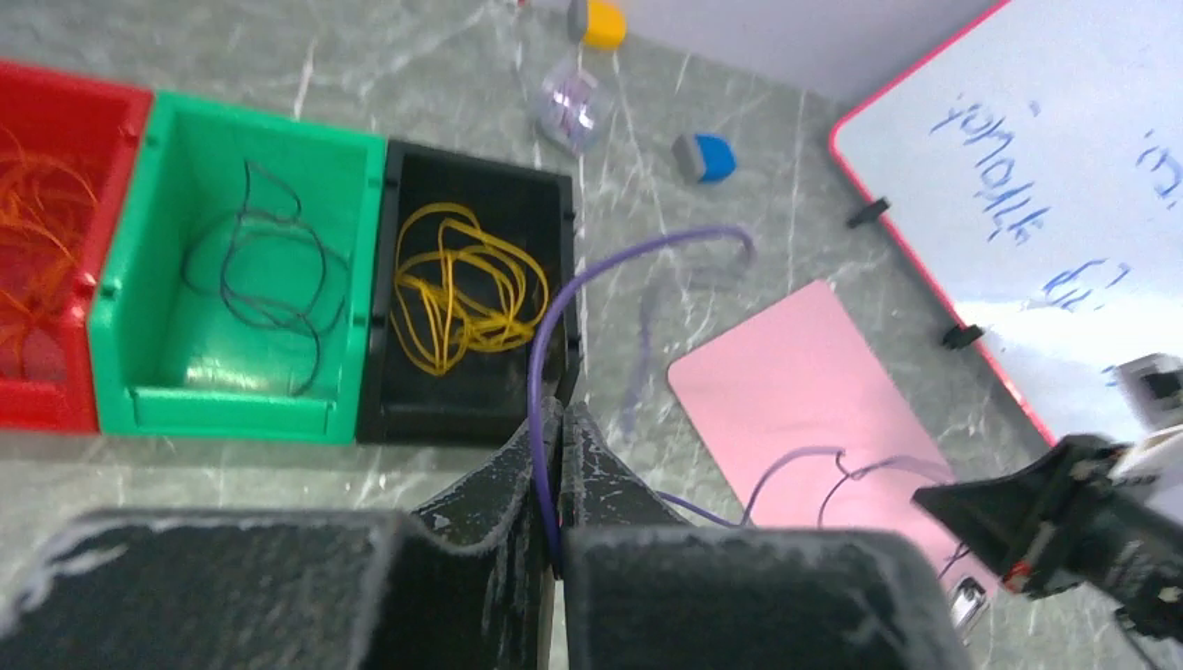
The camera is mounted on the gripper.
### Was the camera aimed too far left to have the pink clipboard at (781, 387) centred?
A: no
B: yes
B

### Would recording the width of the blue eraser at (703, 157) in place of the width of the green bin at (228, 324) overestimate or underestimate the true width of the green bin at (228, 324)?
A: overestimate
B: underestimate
B

